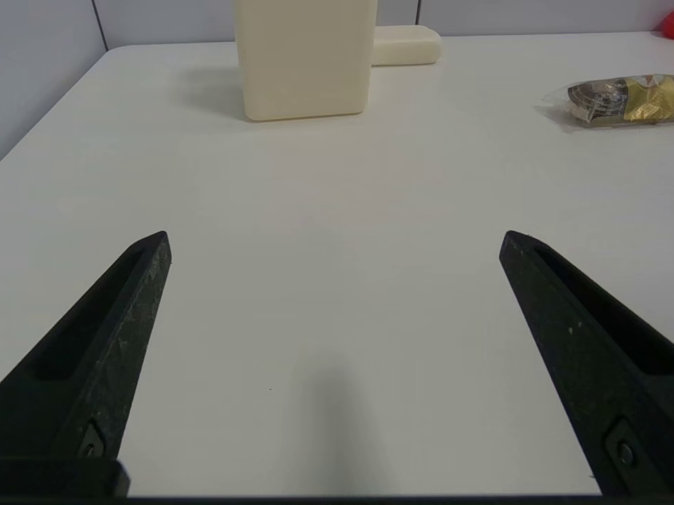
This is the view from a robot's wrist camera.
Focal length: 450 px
The distance from the camera to point (x=473, y=321) comes out to 241 mm.
Measured point to point, point (x=473, y=321) and point (x=658, y=475) are 168 mm apart.
Point (x=559, y=219) lies at roughly 306 mm from the camera.
Measured from the camera, point (x=95, y=322) is 86 mm away.
Point (x=670, y=405) lies at a distance from point (x=95, y=322) of about 101 mm.
Point (x=658, y=475) is at a depth of 74 mm.
The scene depth at point (x=233, y=435) is 190 mm.
